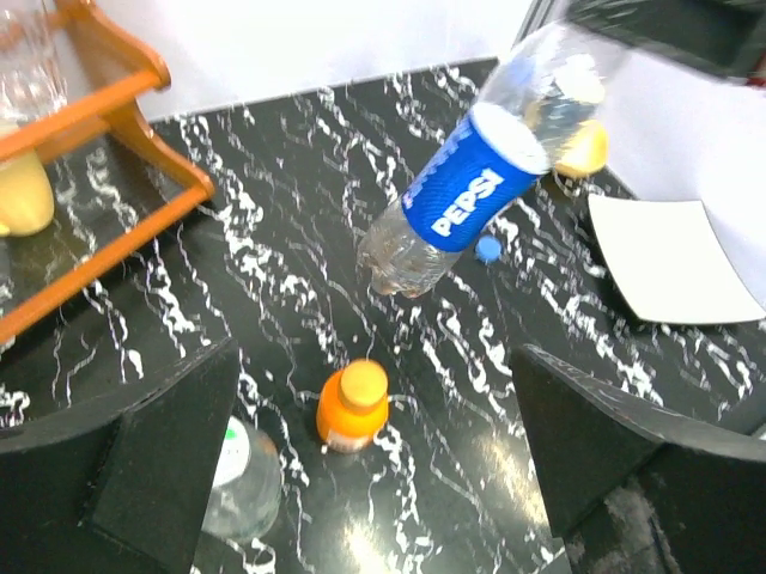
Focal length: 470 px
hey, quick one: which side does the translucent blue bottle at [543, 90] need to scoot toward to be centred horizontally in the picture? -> left
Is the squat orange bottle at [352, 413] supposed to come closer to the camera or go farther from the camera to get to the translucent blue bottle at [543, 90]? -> closer
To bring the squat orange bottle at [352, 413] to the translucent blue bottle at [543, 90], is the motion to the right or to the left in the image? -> right
